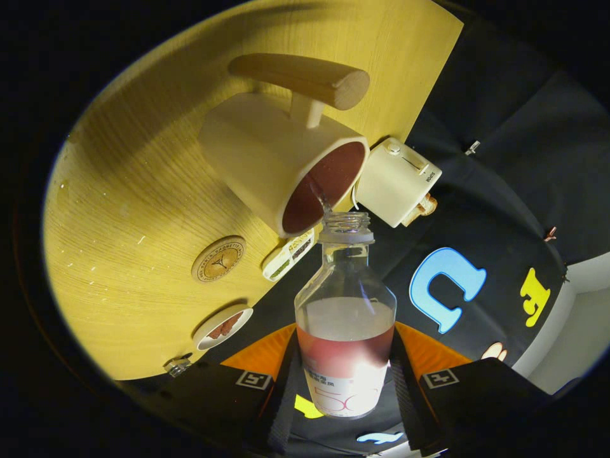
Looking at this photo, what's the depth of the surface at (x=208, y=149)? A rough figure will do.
about 13 centimeters

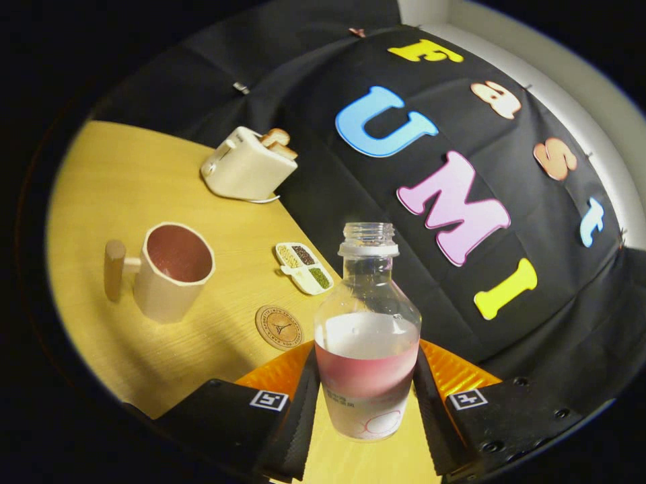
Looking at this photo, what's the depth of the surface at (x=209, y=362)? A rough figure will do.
about 19 centimeters

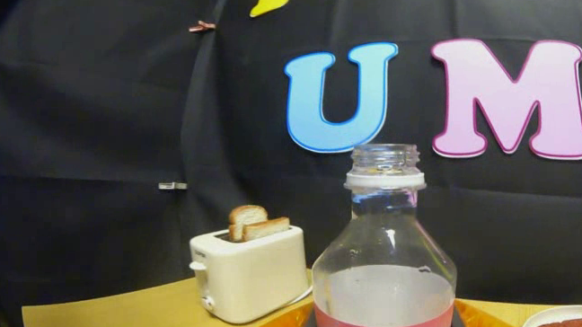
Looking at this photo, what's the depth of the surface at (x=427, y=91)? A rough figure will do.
about 55 centimeters

